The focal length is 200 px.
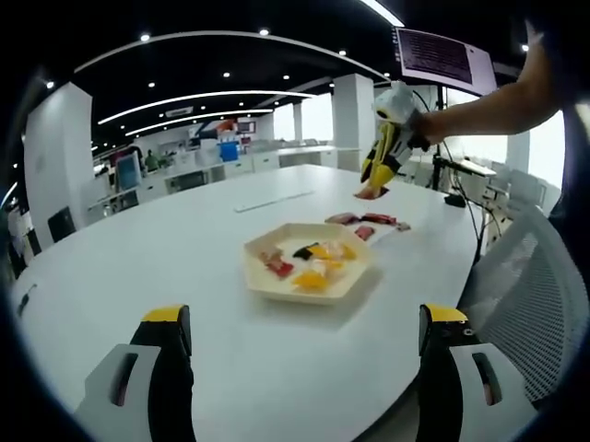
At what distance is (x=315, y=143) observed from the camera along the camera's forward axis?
476.9 cm

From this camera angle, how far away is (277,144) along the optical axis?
4.076 m

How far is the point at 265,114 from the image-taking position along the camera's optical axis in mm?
5914

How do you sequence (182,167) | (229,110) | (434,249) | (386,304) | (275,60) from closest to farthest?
(386,304)
(434,249)
(182,167)
(275,60)
(229,110)

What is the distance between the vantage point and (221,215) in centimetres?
56.6

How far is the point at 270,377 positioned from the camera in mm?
151

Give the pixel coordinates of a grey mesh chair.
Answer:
(535,296)

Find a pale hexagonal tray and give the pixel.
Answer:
[261,286]

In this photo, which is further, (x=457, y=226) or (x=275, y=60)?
(x=275, y=60)

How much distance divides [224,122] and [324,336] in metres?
7.049

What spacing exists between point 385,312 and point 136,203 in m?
3.026

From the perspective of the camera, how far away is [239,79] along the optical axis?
145.62 inches

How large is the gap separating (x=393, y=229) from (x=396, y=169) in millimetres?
173

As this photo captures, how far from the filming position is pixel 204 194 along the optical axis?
2.712 ft

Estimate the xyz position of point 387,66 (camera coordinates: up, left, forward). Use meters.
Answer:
(3.511, -1.889, 2.963)

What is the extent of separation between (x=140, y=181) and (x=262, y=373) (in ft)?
8.015

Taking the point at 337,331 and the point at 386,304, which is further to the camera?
the point at 386,304

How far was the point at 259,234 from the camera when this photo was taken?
1.449 feet

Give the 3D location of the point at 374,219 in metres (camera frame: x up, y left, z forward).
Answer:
(0.011, -0.180, 0.467)
